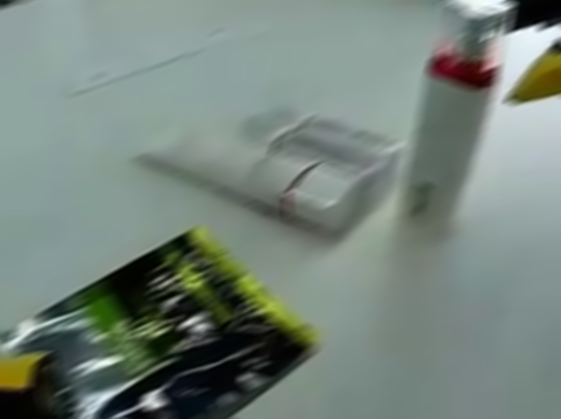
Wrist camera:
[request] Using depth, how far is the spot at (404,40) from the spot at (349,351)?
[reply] Somewhere around 52.8 centimeters.
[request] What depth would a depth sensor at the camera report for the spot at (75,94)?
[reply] Maybe 46.5 centimeters.
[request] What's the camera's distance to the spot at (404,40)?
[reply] Somewhere near 61.7 centimeters.
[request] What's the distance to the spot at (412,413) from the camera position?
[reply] About 20.7 centimeters.
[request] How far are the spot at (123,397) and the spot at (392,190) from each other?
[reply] approx 24.9 centimeters
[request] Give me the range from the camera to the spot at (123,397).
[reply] Estimated at 20.8 centimeters.
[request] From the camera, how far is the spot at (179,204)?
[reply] Close to 32.9 centimeters.
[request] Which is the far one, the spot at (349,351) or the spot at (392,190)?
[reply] That's the spot at (392,190).
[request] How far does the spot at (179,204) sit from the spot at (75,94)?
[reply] Roughly 24.8 centimeters in a straight line.
